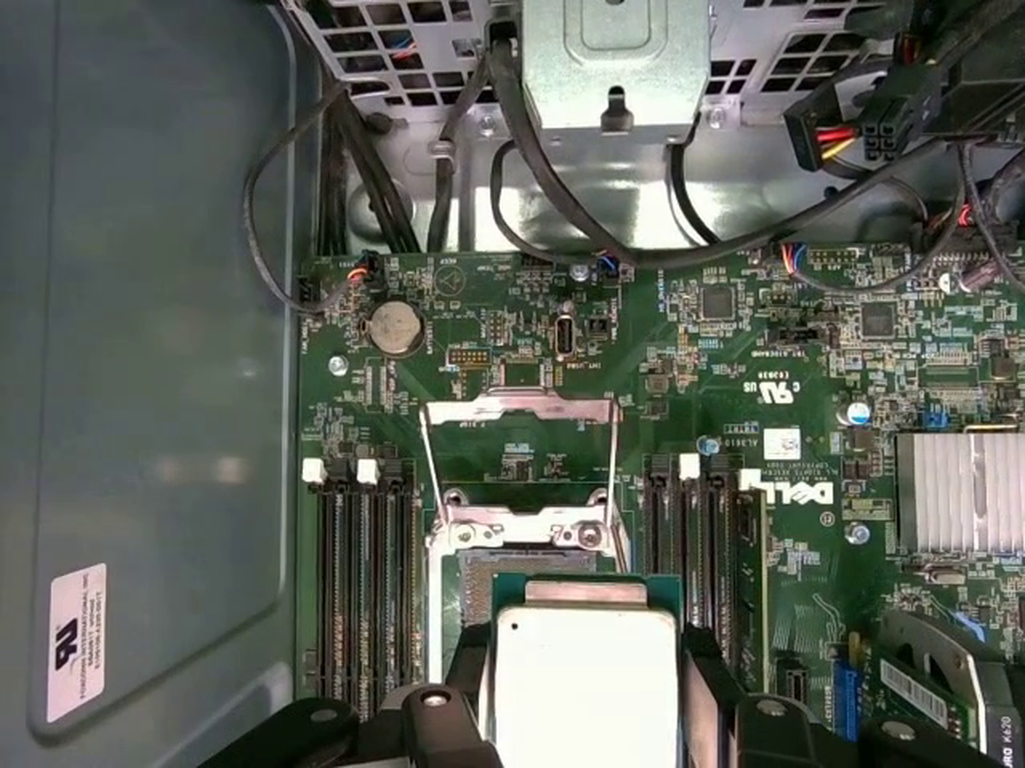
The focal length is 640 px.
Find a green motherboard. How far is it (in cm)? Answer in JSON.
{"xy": [763, 396], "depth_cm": 23.6}
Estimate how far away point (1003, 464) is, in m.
0.219
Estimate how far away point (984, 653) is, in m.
0.170
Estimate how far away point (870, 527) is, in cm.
23.1
